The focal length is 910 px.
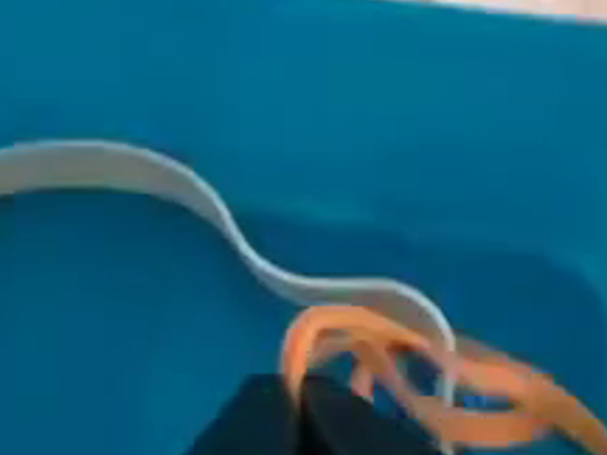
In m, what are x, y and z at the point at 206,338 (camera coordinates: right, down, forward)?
(-0.020, 0.023, 0.185)

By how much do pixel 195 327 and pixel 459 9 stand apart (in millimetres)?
82

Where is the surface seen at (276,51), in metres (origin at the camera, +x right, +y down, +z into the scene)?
(-0.005, -0.028, 0.150)

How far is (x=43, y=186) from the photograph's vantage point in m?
0.192

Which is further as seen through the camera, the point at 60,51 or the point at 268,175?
the point at 268,175

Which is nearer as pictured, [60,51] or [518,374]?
[60,51]

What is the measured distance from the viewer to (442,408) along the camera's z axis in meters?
0.176

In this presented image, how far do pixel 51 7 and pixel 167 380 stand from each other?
0.250ft

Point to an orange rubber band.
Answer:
(476, 397)

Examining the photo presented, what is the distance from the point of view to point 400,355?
182 mm

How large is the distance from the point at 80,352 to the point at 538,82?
0.328ft

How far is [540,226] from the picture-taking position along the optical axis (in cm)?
19.2

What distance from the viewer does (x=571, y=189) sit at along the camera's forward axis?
0.178 m

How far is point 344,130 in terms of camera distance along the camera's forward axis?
17.0 cm

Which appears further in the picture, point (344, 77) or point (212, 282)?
point (212, 282)

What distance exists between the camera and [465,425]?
177mm

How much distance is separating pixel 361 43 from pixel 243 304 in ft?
0.214

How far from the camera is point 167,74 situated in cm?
15.9
